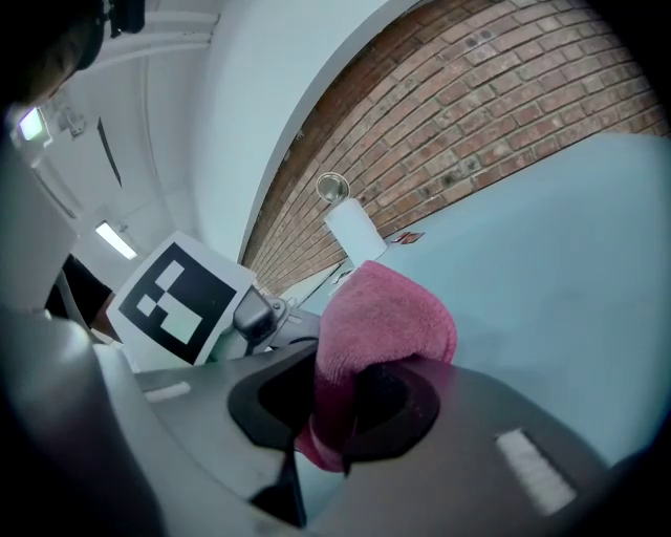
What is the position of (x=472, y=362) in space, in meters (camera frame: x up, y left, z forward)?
(-0.079, -0.108, 0.093)

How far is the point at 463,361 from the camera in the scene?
9.9 centimetres

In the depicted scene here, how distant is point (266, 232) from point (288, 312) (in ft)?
4.63

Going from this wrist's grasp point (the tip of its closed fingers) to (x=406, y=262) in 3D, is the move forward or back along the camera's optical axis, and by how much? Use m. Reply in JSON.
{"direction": "forward", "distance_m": 0.243}

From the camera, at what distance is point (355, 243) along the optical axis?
52.6 centimetres

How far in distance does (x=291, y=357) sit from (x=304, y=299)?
27.86 inches

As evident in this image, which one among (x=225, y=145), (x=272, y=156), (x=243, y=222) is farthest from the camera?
(x=243, y=222)

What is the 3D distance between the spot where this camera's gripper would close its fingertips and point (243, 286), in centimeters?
6.8

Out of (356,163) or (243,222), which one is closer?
(356,163)

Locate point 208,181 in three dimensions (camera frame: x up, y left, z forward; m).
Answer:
(0.883, 1.388, 1.282)

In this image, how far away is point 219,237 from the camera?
194.1 cm

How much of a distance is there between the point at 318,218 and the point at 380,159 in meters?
0.48

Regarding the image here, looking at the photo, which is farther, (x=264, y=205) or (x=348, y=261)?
(x=264, y=205)

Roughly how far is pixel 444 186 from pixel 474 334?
0.55 metres

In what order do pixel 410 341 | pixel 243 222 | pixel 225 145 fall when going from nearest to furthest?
1. pixel 410 341
2. pixel 225 145
3. pixel 243 222

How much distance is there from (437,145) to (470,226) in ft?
1.14

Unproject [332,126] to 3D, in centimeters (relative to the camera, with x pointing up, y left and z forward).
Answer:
(60.4, 2.6, 55.9)

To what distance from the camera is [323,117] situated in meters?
0.55

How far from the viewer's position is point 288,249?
127.9 cm

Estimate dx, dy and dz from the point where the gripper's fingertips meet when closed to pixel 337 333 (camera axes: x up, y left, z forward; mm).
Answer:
(16, -6, -24)

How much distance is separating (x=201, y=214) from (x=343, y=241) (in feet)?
9.18

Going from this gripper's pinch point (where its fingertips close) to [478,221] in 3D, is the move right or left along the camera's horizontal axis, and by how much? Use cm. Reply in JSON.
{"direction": "right", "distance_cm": 30.5}

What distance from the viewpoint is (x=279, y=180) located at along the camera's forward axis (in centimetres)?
91.6

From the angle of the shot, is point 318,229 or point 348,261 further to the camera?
point 318,229

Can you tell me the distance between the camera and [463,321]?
0.13 m

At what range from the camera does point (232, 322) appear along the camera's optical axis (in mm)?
82

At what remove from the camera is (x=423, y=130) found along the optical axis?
1.325 feet
